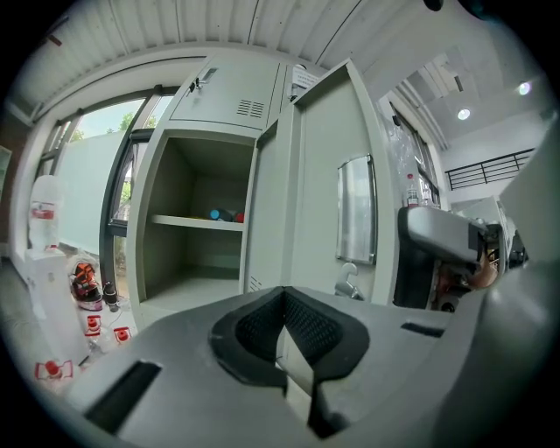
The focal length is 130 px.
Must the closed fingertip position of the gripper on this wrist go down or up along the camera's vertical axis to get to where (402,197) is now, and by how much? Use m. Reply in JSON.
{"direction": "up", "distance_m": 0.073}

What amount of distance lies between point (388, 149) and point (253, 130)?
31.4cm

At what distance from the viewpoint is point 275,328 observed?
86mm

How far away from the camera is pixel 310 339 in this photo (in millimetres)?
69

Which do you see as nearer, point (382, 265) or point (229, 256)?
point (382, 265)

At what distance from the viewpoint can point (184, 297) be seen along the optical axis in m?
0.284

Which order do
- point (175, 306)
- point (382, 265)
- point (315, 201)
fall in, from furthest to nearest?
point (175, 306)
point (315, 201)
point (382, 265)

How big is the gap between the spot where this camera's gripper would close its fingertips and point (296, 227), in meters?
0.074

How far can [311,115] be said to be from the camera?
0.167m

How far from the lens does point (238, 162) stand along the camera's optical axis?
0.423 m

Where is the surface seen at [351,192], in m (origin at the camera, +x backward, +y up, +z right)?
(-0.111, 0.027, 0.065)

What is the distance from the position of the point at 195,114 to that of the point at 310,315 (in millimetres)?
451

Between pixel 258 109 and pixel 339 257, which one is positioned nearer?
pixel 339 257

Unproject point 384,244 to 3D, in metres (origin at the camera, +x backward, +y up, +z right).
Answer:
(-0.081, -0.016, 0.076)

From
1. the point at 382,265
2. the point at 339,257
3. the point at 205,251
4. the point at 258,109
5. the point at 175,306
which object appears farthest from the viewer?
the point at 205,251

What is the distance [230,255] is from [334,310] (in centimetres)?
63.8

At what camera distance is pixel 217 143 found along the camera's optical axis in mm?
301

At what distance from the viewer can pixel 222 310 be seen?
0.216ft

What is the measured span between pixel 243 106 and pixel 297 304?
445 millimetres

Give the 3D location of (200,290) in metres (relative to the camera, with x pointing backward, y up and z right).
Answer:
(-0.350, -0.211, -0.249)

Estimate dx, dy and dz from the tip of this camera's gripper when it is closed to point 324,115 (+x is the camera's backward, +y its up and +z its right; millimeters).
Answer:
(-35, 199, 51)

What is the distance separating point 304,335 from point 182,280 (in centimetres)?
49.2

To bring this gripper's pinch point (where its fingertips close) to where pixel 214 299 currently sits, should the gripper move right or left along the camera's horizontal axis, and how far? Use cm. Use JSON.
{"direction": "left", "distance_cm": 19.1}

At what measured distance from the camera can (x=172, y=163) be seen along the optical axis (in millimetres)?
312

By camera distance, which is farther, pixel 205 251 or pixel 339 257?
pixel 205 251

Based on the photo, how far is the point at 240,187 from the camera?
2.149 feet

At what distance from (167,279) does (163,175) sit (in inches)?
13.14
